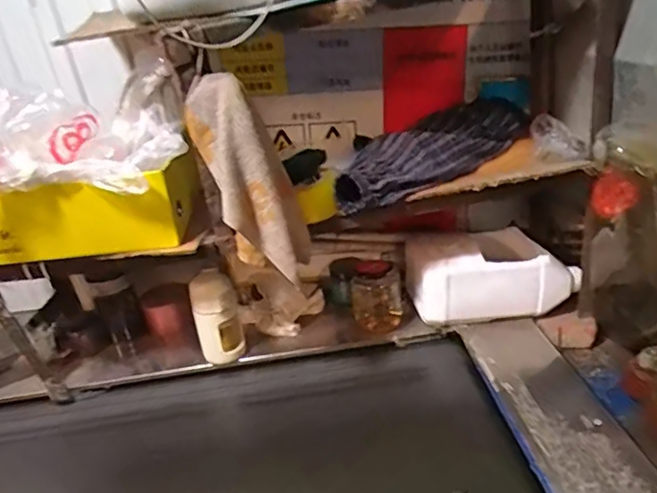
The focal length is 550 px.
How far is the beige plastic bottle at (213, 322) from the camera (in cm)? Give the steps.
Endpoints: (207, 268), (226, 364)
Physical span ~ 17.0 cm
Span in pixels = sqrt((226 - 207)**2 + (364 - 268)**2) = 98 px
Distance from the camera = focal length * physical span / span in pixels = 550 * 17.0 / 98 = 95.4 cm
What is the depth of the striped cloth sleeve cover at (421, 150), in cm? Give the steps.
Endpoints: (335, 193), (527, 114)
Physical span ~ 34.9 cm
Span in pixels = sqrt((527 - 335)**2 + (193 - 114)**2) = 208 px
Distance from the camera = focal length * physical span / span in pixels = 550 * 34.9 / 208 = 92.3 cm
